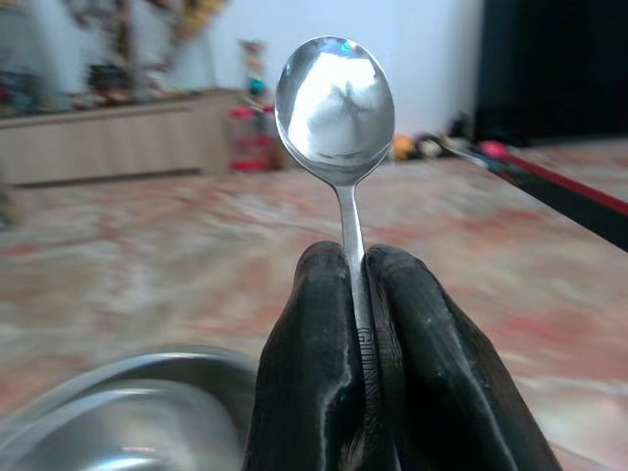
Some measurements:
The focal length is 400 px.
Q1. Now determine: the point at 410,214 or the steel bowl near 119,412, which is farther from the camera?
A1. The point at 410,214

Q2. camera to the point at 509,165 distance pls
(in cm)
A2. 91cm

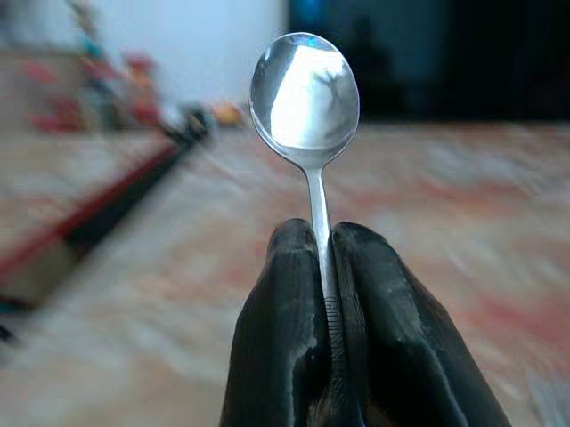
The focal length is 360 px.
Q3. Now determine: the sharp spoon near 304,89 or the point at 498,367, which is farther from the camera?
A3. The point at 498,367

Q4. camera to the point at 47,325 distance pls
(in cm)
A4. 27cm

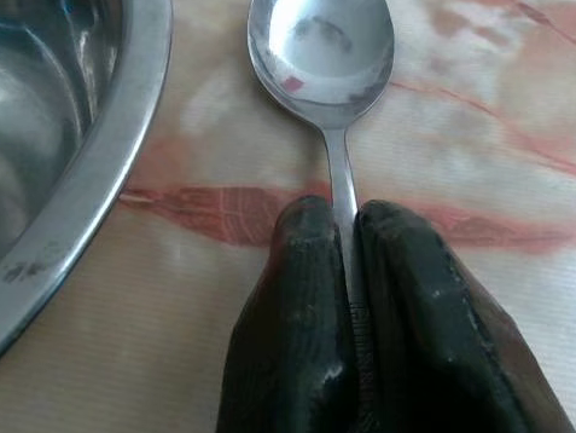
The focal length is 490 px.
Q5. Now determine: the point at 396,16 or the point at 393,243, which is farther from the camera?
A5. The point at 396,16

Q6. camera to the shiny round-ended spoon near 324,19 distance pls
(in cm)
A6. 14cm

